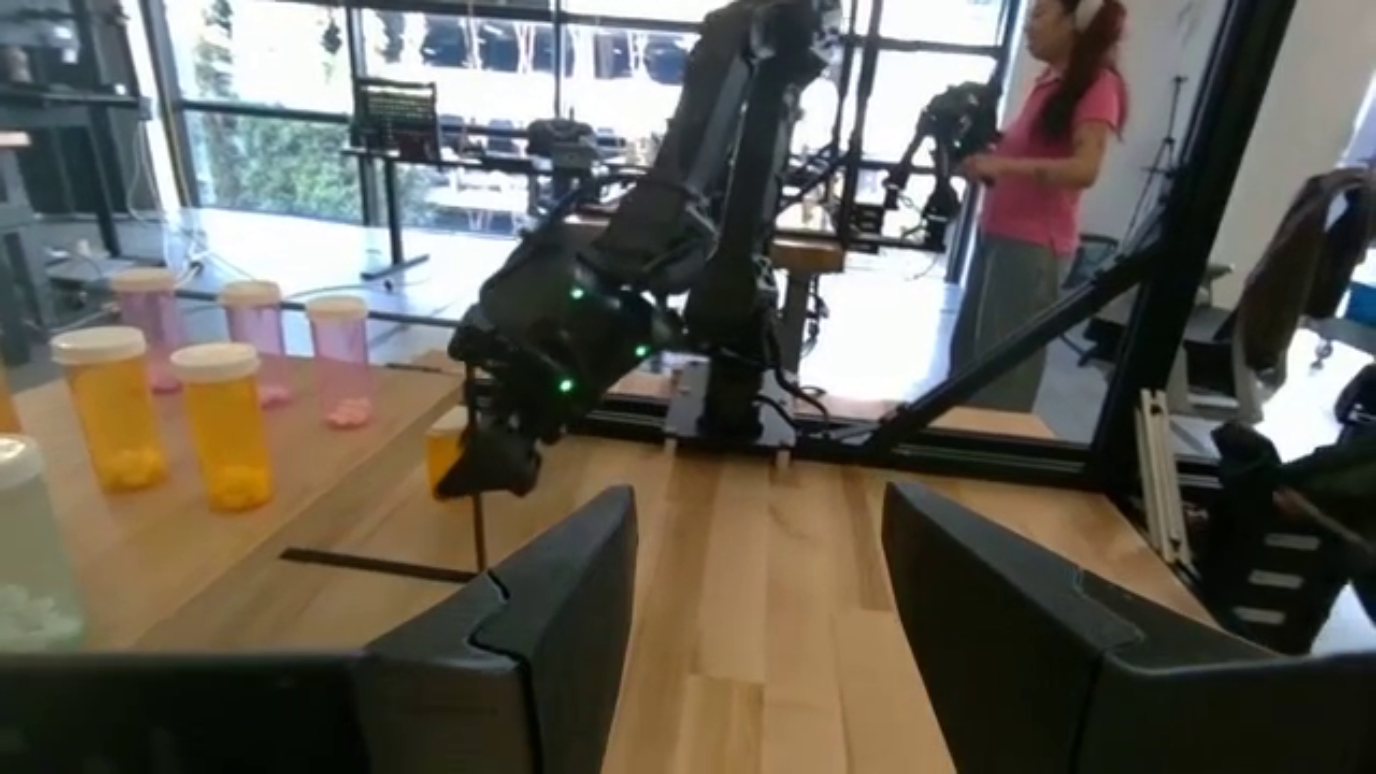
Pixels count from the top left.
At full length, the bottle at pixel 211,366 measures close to 6 centimeters.
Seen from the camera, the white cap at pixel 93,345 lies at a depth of 25 centimeters.
